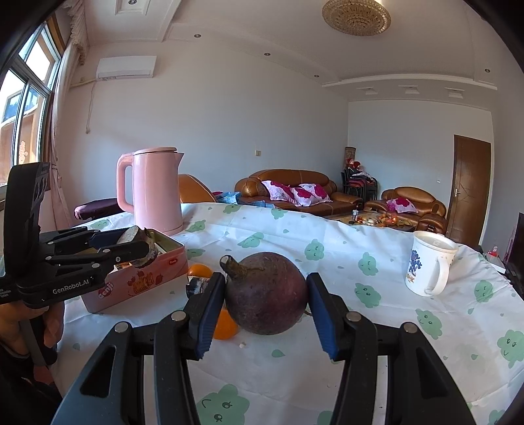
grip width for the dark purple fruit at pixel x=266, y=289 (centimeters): 4
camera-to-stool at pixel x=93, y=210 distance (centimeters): 144
